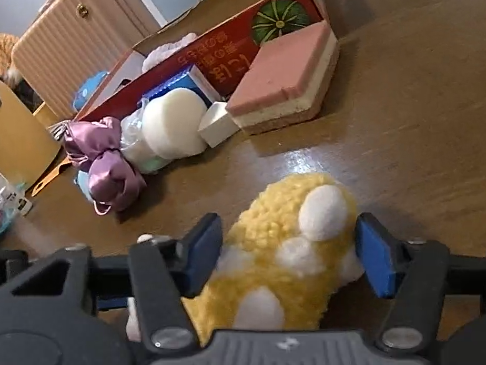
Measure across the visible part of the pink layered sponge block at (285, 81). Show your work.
Physical span ≈ 9.6 cm
Opposite edges: (227, 104), (336, 62)
Span in the image = √((336 - 227)² + (104 - 62)²) = 117 px
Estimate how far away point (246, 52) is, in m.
0.38
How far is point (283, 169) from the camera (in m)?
0.27
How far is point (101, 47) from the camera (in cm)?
69.4
